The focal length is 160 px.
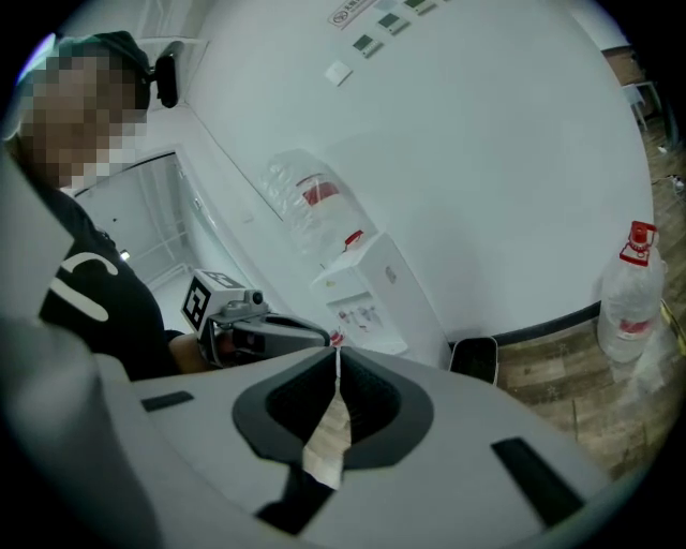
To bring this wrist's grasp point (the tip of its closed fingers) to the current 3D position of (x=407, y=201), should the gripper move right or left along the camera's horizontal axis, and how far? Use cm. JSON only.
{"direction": "right", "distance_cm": 26.0}

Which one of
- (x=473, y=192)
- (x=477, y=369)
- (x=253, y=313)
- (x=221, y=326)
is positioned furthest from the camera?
(x=477, y=369)

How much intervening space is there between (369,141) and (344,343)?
0.981 meters

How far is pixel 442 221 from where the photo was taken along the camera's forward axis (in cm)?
54.4

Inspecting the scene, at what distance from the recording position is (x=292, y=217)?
57.9cm

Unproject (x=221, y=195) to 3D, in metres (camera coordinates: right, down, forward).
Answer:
(-0.871, -0.544, 0.947)

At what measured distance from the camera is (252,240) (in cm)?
102.4

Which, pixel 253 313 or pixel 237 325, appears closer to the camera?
pixel 237 325

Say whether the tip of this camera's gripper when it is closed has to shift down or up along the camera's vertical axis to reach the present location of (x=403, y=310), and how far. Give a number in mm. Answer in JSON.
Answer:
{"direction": "down", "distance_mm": 95}

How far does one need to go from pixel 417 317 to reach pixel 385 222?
0.430 m

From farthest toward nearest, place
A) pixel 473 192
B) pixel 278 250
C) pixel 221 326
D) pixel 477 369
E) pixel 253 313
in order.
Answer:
1. pixel 278 250
2. pixel 477 369
3. pixel 473 192
4. pixel 253 313
5. pixel 221 326

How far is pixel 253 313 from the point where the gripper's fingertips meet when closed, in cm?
14.2

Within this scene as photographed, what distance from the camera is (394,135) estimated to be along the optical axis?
0.460 meters

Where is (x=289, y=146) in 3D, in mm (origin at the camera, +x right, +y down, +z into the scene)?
(-259, -620, 667)

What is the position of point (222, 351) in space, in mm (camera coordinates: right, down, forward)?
(-142, 95, 155)

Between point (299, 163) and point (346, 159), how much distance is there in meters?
0.201

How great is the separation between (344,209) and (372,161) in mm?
224

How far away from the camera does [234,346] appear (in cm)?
15.7

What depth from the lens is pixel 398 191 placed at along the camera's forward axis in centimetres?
56.9

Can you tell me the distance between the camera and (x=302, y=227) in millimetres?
575

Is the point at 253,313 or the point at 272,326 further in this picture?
the point at 253,313

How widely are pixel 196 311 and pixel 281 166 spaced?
1.847 ft

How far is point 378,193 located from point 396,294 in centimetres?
40.5

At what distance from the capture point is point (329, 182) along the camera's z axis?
0.566 meters

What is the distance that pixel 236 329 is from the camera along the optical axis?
152 millimetres

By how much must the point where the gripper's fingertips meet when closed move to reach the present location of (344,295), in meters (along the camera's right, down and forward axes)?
(0.016, 0.036, 0.478)
